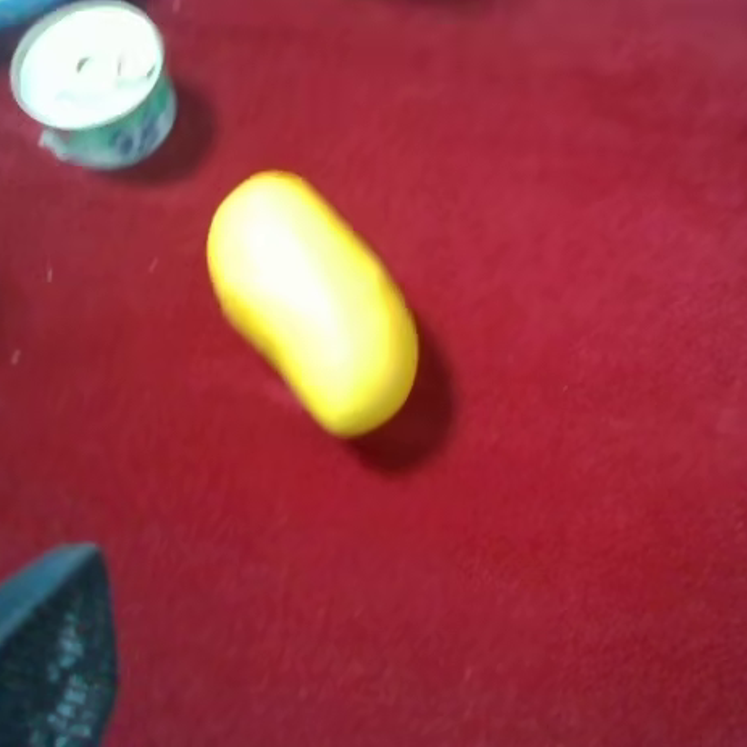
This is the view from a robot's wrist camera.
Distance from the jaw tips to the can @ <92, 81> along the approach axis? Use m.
Roughly 0.35m
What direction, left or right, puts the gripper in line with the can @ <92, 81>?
Left
